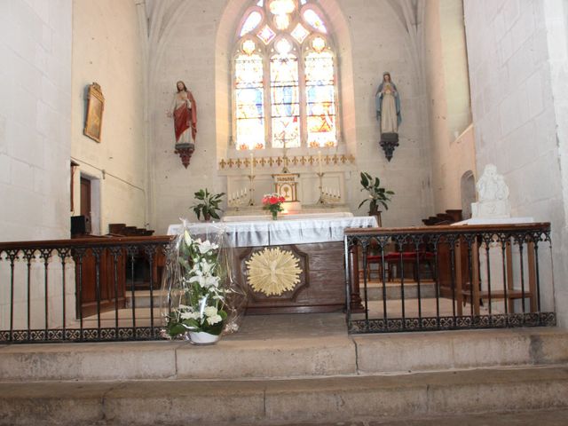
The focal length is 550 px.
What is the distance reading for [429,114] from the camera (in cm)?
1237

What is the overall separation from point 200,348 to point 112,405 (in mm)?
722

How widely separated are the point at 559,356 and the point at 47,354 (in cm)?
368

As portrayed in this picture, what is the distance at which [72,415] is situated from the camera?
3465mm

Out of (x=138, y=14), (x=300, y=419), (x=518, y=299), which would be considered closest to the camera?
(x=300, y=419)

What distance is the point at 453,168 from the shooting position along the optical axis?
34.9ft

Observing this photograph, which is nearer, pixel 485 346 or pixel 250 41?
pixel 485 346

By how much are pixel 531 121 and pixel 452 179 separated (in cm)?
631

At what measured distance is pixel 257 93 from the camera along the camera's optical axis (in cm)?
1348

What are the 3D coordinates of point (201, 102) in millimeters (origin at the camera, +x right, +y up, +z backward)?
(-1948, 2594, -12797)

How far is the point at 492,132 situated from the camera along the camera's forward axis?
18.3 ft

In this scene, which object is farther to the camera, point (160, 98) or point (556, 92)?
point (160, 98)

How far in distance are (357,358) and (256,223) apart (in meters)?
2.18

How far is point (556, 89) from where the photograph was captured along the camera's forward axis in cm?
426

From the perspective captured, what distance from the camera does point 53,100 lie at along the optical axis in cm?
558

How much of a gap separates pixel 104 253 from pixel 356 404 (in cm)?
500

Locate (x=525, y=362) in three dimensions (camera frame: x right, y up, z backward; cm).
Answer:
(173, -107, -389)

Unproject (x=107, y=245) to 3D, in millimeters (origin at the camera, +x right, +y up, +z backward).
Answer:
(-1396, -257, -4320)

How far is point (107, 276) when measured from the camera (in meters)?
7.35

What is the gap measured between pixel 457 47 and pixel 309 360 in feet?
29.2

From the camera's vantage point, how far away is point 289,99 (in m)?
13.4

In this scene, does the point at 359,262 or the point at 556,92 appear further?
the point at 359,262

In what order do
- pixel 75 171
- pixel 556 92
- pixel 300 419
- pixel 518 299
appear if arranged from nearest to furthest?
pixel 300 419 < pixel 556 92 < pixel 518 299 < pixel 75 171
